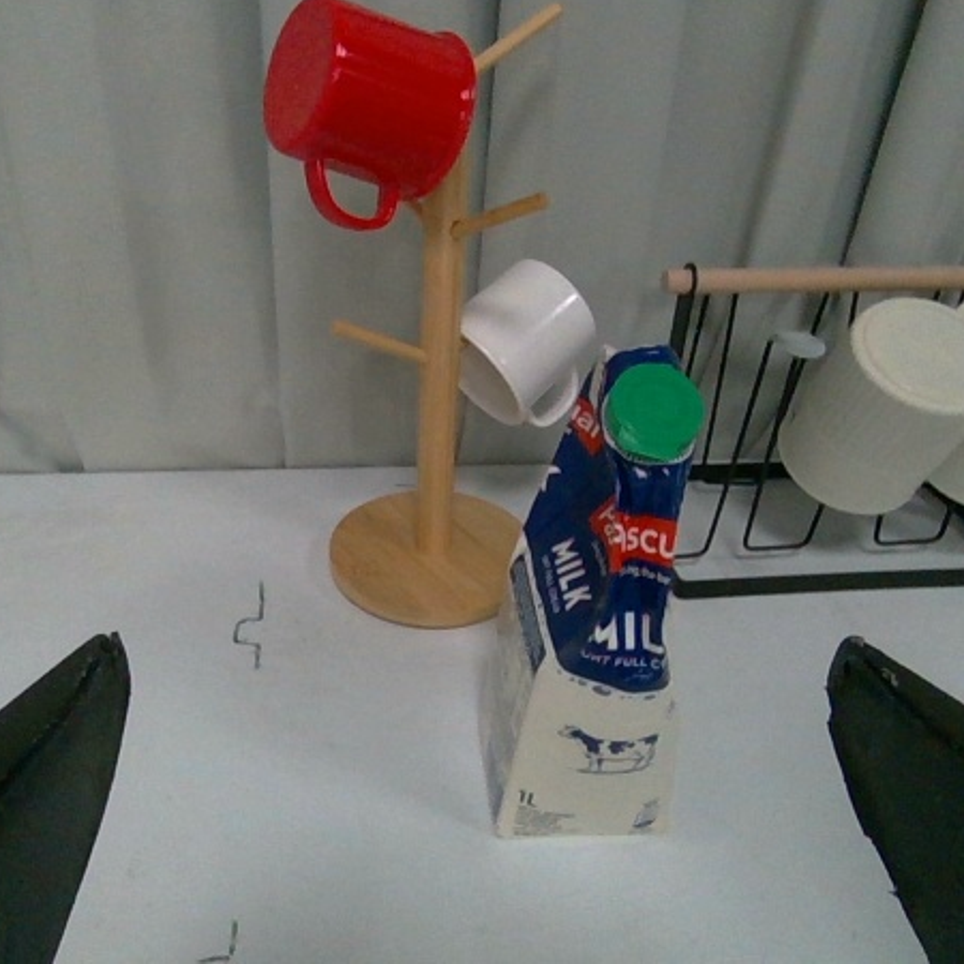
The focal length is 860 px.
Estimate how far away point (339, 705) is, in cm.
42.9
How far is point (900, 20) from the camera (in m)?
0.461
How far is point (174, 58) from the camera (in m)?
0.439
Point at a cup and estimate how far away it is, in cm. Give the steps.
Position in the image: (367, 91)
Edges: (329, 219), (393, 19)
Size in the image = √((393 - 329)² + (219 - 19)²) = 210 px
Physical size ≈ 8.2 cm
Distance = focal length · physical size / size in the image = 860 · 8.2 / 210 = 33.6 cm
